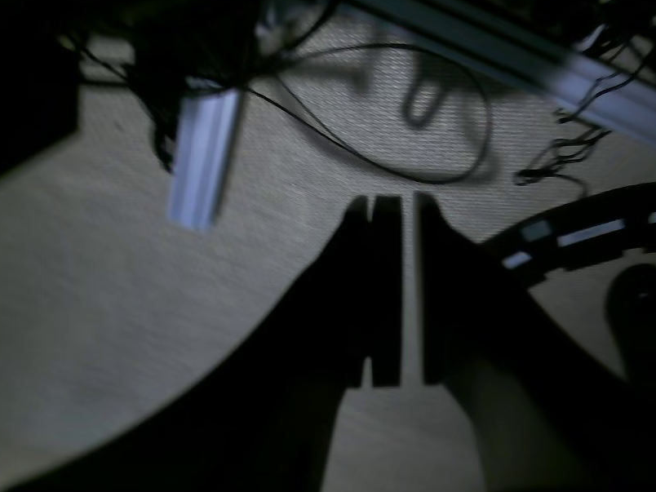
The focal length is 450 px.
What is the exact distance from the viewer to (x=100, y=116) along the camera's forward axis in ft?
2.227

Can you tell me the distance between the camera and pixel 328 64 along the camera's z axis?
0.574m

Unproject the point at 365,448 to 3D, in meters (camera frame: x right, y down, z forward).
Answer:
(0.085, 0.445, 0.992)

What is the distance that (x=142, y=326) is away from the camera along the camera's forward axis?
89.8 cm

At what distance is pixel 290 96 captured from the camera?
1.986 feet

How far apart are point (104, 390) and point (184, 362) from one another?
0.210 meters

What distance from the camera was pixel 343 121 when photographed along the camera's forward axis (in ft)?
2.014

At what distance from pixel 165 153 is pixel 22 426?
2.737 feet

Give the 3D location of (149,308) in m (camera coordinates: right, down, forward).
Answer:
(-0.314, 0.112, 0.868)

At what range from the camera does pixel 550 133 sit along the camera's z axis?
0.575 m

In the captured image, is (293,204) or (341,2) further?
(293,204)

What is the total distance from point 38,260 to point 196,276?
0.267 metres

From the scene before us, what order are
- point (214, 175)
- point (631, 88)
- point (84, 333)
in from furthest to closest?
point (84, 333)
point (214, 175)
point (631, 88)

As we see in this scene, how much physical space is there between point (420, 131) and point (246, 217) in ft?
0.994

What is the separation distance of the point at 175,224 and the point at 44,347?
43.1cm

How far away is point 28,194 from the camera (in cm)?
77.2

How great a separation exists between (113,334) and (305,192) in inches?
19.64

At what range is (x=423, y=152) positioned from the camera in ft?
2.036

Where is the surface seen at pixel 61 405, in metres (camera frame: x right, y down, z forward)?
(-0.562, 0.342, 1.065)

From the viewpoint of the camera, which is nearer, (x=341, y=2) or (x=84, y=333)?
(x=341, y=2)

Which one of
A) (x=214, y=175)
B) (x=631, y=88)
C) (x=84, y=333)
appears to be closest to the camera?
(x=631, y=88)

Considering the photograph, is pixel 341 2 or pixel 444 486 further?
pixel 444 486

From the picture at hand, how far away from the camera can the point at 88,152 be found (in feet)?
2.343
